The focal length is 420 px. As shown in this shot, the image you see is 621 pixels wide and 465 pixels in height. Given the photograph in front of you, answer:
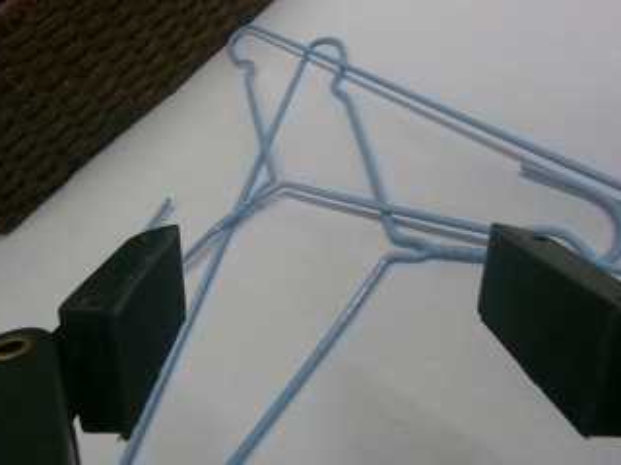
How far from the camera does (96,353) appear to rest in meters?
0.07

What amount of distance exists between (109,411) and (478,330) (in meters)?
0.15

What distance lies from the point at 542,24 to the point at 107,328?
1.056 ft

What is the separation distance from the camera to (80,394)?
6.7cm

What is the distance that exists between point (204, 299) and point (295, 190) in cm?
8.5

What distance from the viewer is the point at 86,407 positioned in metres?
0.07

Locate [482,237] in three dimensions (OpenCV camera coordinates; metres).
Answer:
(0.082, 0.002, 0.204)

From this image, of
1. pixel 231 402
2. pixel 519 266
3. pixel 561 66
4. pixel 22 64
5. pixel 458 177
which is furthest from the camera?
pixel 22 64

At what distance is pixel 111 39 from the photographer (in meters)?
0.32

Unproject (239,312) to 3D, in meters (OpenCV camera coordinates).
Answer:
(-0.037, 0.042, 0.220)

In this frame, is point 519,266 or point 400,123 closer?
point 519,266

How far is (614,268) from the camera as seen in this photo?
0.578ft

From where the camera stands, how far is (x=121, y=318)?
67 millimetres

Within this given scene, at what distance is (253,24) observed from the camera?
0.40 m

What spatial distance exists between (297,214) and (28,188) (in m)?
0.23

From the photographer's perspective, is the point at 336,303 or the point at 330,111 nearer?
the point at 336,303

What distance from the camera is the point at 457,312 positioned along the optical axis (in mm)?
187
